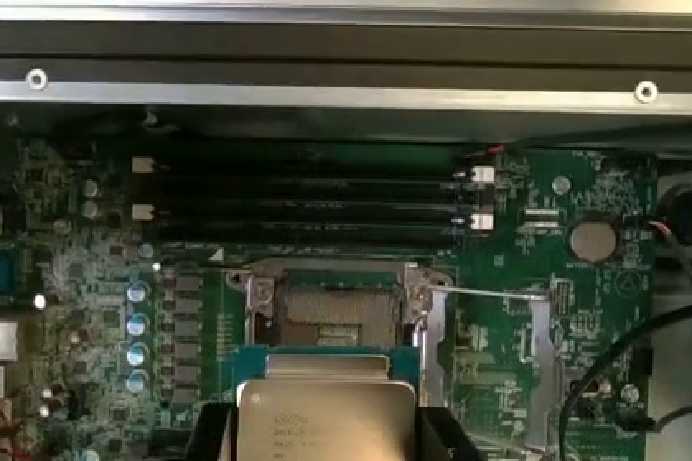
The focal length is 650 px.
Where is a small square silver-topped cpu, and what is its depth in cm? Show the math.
Location: (327, 448)
Edge pixels: (238, 457), (412, 457)
Apparent size = 412 - 238 = 174 px
Actual size ≈ 3.8 cm
Depth = focal length * actual size / apparent size = 650 * 3.8 / 174 = 14.2 cm
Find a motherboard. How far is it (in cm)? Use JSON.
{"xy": [139, 260], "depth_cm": 30.1}
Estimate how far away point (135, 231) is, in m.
0.30
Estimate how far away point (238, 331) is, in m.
0.30
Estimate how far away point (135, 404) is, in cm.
30.3
